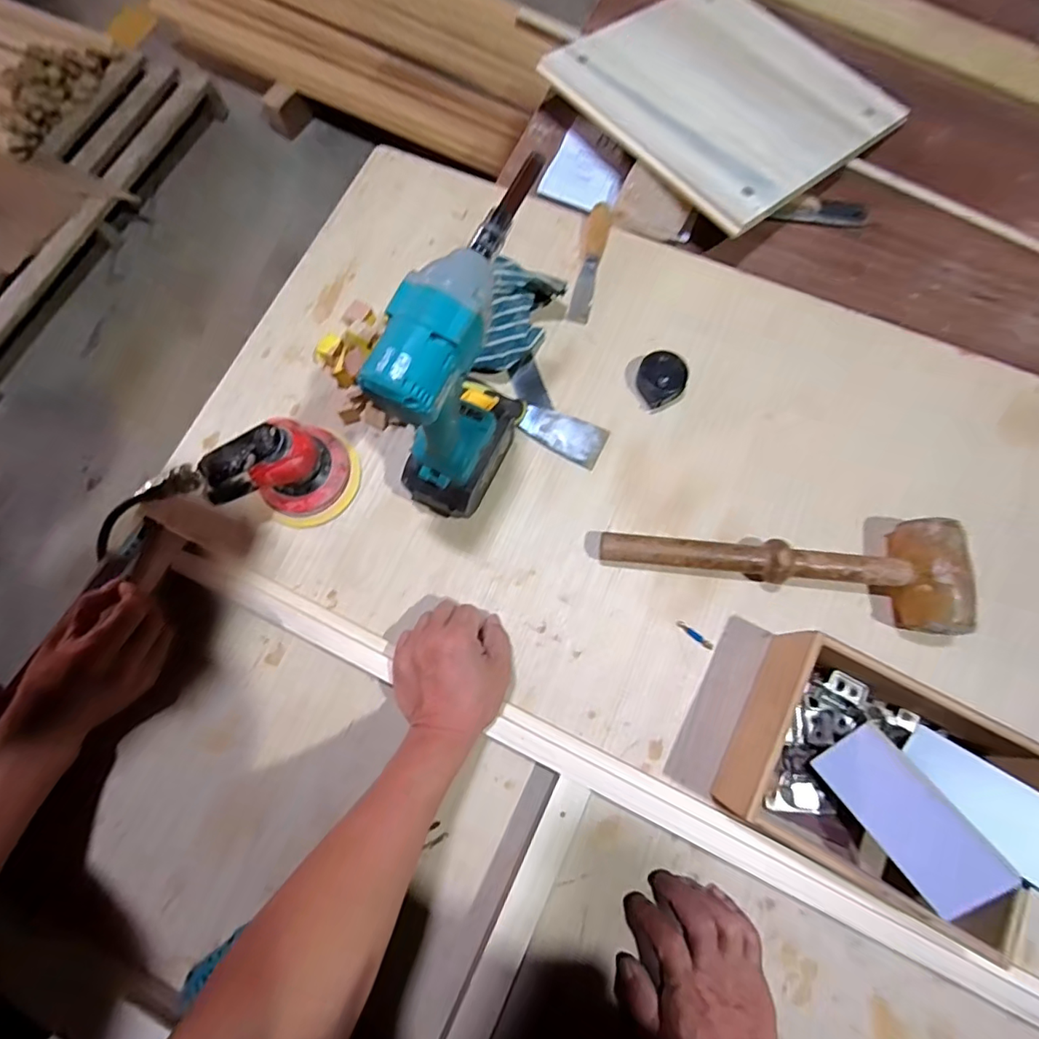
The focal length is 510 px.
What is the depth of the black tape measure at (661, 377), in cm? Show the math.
Opposite edges: (659, 350), (659, 409)
Actual size parallel to the image plane ≈ 6.9 cm
Size in pixels = 409 - 350 = 59 px
Distance from the camera = focal length × actual size / size in pixels = 510 × 6.9 / 59 = 59.6 cm
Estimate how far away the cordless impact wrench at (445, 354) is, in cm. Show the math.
Opposite edges: (535, 154), (443, 515)
Actual size parallel to the image plane ≈ 33.6 cm
Size in pixels = √((535 - 443)² + (515 - 154)²) = 373 px
Distance from the camera = focal length × actual size / size in pixels = 510 × 33.6 / 373 = 45.9 cm
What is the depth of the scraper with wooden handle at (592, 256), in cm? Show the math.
Opposite edges: (603, 203), (573, 322)
Actual size parallel to the image plane ≈ 15.4 cm
Size in pixels = √((603 - 573)² + (322 - 203)²) = 123 px
Distance from the camera = focal length × actual size / size in pixels = 510 × 15.4 / 123 = 63.9 cm
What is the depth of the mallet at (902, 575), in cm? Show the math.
Opposite edges: (600, 561), (971, 561)
Actual size parallel to the image plane ≈ 37.7 cm
Size in pixels = 971 - 600 = 371 px
Distance from the camera = focal length × actual size / size in pixels = 510 × 37.7 / 371 = 51.8 cm
